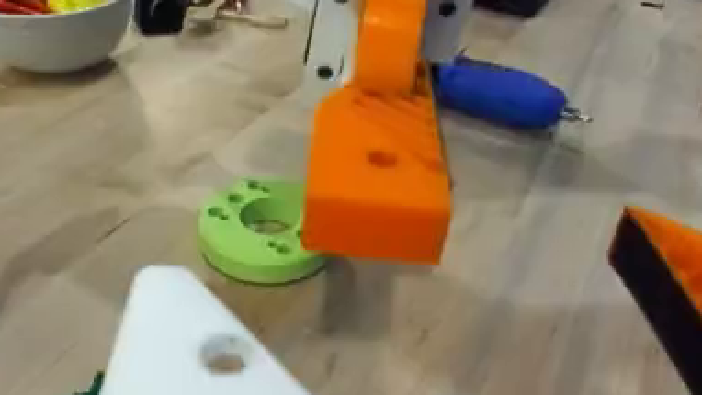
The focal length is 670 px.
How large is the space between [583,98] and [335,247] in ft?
1.702

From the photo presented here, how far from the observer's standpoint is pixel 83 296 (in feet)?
1.252

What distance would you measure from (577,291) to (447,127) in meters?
0.197

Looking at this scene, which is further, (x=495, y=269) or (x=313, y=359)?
(x=495, y=269)

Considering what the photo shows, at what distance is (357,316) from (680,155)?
1.084 feet

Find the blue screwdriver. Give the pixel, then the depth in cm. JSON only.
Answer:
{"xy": [500, 92], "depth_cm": 55.1}

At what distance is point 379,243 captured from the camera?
169 mm

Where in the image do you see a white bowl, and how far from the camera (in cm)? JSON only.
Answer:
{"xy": [48, 19], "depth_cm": 52.7}

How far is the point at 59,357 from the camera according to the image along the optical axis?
1.137 feet

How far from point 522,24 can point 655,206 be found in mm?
336

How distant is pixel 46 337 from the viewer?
35.6cm

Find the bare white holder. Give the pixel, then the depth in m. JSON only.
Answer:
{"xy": [208, 377], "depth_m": 0.140}

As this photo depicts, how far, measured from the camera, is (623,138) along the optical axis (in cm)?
57.5

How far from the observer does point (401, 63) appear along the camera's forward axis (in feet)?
0.681

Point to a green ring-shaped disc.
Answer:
[261,228]

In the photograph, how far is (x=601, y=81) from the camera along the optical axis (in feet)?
2.167

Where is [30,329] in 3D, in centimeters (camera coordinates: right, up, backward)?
(-17.7, -7.3, -36.0)

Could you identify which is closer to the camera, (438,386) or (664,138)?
(438,386)

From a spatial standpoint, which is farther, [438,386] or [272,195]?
[272,195]

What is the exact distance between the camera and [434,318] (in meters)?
0.391

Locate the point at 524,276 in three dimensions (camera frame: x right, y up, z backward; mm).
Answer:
(108, -49, -427)
